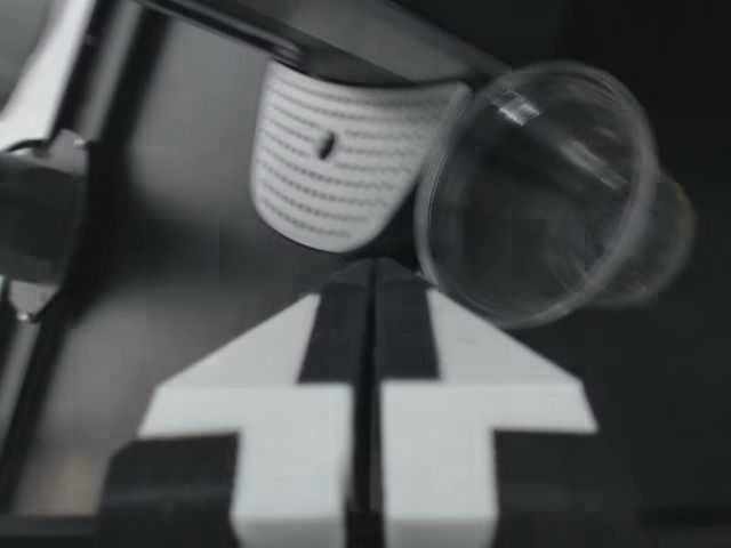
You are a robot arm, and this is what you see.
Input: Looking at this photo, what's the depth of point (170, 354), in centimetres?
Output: 55.1 centimetres.
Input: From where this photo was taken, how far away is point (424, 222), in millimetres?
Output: 274 millimetres.
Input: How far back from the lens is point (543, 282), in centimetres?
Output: 28.7 centimetres.
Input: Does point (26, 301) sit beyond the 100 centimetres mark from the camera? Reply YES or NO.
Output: NO.
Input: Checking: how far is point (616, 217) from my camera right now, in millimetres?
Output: 279 millimetres.
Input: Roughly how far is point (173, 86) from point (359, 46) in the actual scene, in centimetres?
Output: 39.1 centimetres.
